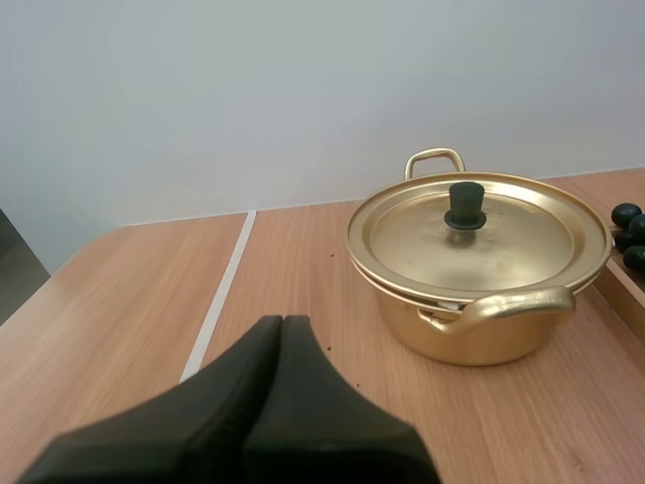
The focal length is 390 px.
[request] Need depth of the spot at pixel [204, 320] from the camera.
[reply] Around 0.344 m
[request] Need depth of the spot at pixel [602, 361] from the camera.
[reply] Around 0.250 m
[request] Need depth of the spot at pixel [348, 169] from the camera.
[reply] Around 0.476 m
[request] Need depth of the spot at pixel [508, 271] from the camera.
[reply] Around 0.230 m
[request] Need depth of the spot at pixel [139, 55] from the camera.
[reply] Around 0.411 m
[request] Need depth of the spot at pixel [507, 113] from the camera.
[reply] Around 0.431 m
